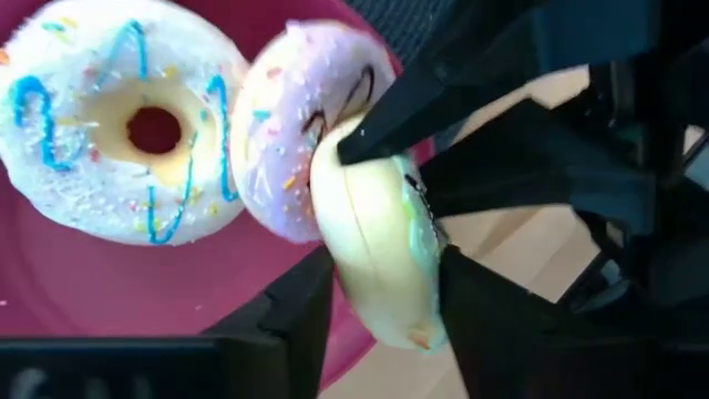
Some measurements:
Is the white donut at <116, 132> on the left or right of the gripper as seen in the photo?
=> left
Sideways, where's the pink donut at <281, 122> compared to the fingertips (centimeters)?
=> left 3.1cm
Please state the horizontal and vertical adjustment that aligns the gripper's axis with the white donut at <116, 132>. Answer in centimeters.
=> left 8.7cm, up 3.8cm
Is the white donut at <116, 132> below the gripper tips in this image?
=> no
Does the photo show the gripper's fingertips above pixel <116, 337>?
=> yes
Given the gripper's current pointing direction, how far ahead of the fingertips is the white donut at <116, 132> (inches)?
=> around 0.7in
